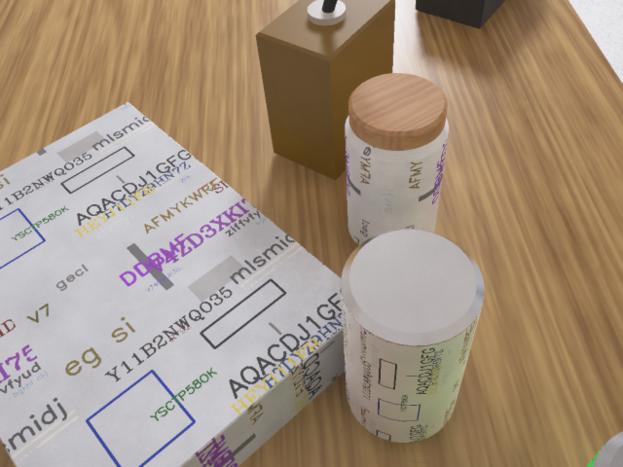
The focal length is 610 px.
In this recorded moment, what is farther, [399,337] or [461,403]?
[461,403]

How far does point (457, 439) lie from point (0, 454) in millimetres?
272

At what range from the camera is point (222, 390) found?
326 mm

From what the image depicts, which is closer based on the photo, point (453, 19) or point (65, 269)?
point (65, 269)

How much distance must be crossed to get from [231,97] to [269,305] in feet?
0.907

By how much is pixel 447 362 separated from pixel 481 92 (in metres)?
0.341

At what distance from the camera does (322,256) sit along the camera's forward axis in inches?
17.53

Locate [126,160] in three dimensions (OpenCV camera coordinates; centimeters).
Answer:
(-13.6, -5.4, 44.7)

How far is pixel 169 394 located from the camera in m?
0.326

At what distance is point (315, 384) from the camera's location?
364 millimetres

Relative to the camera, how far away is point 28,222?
1.358ft

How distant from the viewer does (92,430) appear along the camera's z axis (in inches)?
12.46

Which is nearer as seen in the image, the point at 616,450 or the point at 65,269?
the point at 616,450

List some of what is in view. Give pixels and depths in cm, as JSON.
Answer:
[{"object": "jar", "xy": [394, 155], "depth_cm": 36.1}, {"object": "can", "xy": [408, 331], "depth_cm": 26.3}]

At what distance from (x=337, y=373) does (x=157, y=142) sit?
218 mm

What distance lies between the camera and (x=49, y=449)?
12.27 inches

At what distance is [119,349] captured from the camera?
346 mm

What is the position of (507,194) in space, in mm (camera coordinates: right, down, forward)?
(152, -31, 472)
